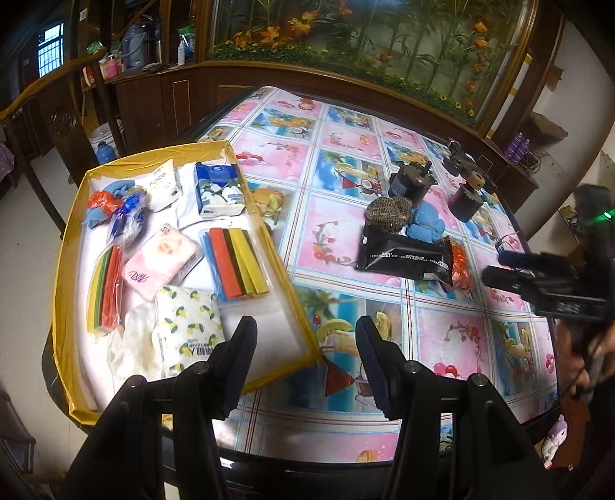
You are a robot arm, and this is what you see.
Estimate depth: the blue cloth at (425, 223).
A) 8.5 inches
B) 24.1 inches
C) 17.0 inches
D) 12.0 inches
D
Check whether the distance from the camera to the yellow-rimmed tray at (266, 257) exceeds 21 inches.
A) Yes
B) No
B
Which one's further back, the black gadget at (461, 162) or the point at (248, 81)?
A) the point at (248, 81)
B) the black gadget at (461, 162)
A
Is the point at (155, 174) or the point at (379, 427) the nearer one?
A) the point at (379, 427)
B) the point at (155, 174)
A
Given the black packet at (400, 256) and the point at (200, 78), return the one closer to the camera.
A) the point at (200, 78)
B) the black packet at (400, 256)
B
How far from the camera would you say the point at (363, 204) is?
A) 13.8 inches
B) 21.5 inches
A
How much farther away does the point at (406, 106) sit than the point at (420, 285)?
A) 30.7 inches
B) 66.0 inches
A
